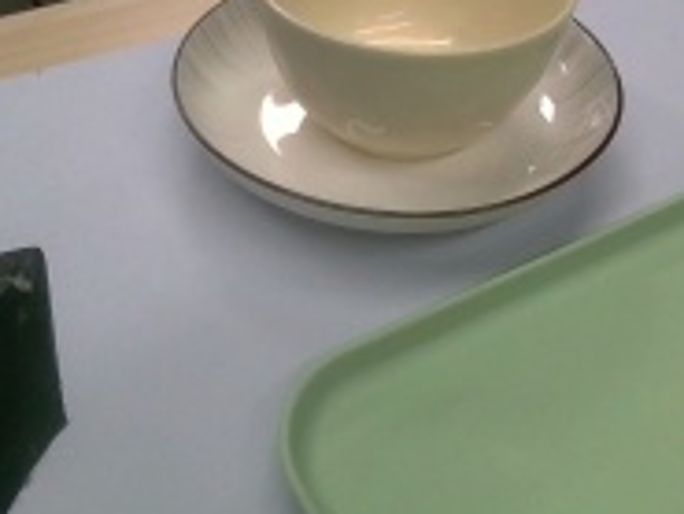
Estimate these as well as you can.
For the spot at column 589, row 338 and the spot at column 253, row 20, which is farther from the camera? The spot at column 253, row 20.
What is the distance between the camera and the cream bowl @ column 415, row 16 (cm)? About 35.6 cm.
Judge whether the spot at column 582, row 134 lies more than 74 cm away from the camera. (Y/N) N.
Is the spot at column 537, row 94 nearer the camera than the spot at column 438, row 97, or is it the reverse? The spot at column 438, row 97.
The spot at column 205, row 190: more than 20 cm from the lens or not? (Y/N) Y.
distance the spot at column 582, row 134 and the cream bowl @ column 415, row 16
Give it in cm. About 9.4 cm.
